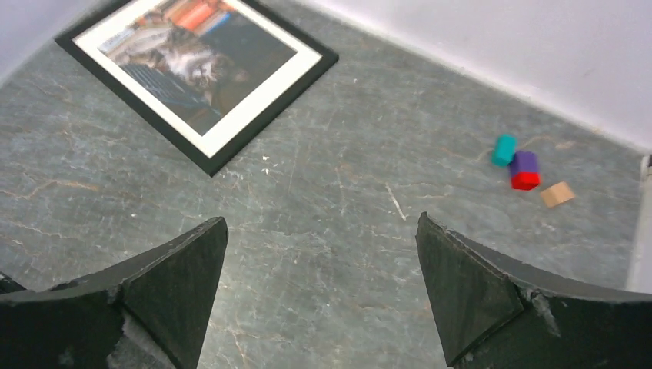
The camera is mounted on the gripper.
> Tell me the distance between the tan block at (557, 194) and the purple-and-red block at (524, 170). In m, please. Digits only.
0.063
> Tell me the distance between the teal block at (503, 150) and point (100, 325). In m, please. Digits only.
0.617
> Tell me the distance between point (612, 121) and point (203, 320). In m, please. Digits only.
0.767
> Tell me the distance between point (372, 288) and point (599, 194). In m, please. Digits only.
0.432
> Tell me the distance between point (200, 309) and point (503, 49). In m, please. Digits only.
0.675
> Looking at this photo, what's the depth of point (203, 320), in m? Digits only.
0.120
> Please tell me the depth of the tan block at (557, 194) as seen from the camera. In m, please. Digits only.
0.536
